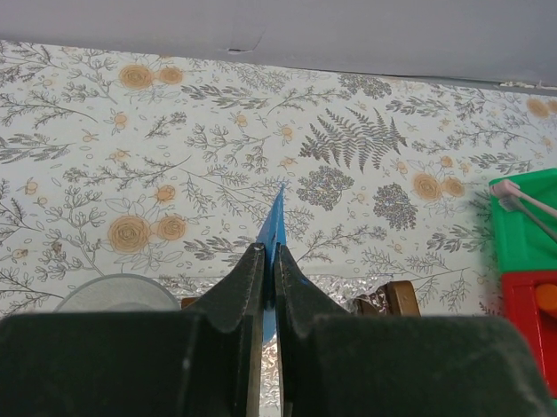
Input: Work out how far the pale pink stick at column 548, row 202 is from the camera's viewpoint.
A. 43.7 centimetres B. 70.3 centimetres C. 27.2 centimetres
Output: A
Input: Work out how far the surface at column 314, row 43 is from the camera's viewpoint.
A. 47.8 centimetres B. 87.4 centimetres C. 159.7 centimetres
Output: A
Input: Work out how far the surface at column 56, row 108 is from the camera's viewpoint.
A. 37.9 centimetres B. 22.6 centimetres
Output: A
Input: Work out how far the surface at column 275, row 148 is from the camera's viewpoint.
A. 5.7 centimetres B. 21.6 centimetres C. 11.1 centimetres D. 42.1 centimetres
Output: D
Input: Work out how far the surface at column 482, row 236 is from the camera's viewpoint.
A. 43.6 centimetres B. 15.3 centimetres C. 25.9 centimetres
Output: A
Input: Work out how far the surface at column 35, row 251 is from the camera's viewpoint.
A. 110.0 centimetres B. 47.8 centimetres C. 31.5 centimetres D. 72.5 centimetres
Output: C
